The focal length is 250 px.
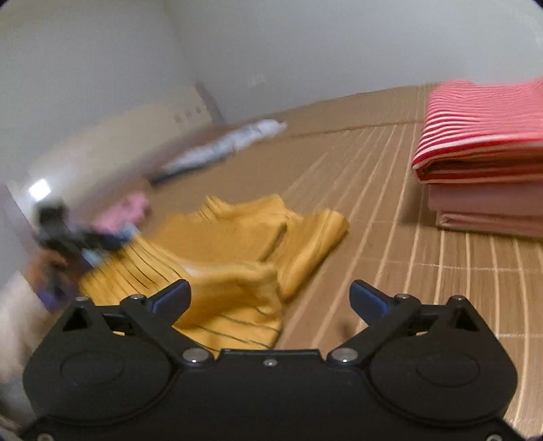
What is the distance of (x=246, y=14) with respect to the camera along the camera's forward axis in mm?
1366

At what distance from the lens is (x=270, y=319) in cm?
19.8

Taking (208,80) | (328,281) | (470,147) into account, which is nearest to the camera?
(470,147)

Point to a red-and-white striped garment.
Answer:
(482, 136)

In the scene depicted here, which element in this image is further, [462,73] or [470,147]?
[462,73]

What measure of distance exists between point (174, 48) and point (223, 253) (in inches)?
91.34

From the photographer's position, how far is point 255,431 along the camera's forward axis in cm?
3.4

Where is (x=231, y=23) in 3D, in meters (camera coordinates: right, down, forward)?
(-0.288, -1.505, 1.463)

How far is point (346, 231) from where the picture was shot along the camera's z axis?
0.28 meters

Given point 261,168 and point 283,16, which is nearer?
point 261,168

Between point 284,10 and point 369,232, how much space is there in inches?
67.68

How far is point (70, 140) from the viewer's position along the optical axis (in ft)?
3.88

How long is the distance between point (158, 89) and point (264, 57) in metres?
0.89

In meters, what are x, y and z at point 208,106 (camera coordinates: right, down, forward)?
(-0.541, -1.012, 2.003)

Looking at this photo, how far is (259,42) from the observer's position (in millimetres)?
1476

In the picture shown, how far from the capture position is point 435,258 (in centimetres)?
19.7

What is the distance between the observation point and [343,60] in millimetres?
1288

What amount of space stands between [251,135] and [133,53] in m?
1.56
